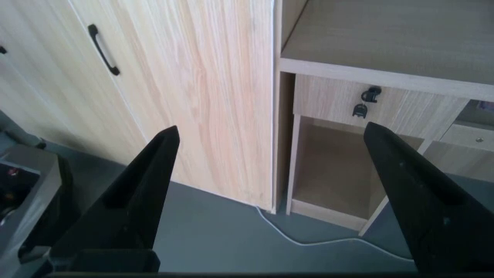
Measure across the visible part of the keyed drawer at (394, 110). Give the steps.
Real span ≈ 28.0 cm
Opposite edges: (295, 94), (453, 120)
Span in pixels = √((453 - 295)² + (120 - 94)²) = 160 px
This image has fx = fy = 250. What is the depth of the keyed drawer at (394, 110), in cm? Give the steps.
Depth = focal length × real span / span in pixels = 250 × 28.0 / 160 = 43.8 cm
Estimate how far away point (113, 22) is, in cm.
48.9
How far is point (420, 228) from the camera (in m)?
0.090
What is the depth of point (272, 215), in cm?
93.7
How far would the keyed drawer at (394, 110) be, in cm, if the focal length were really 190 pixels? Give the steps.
Depth = focal length × real span / span in pixels = 190 × 28.0 / 160 = 33.2 cm
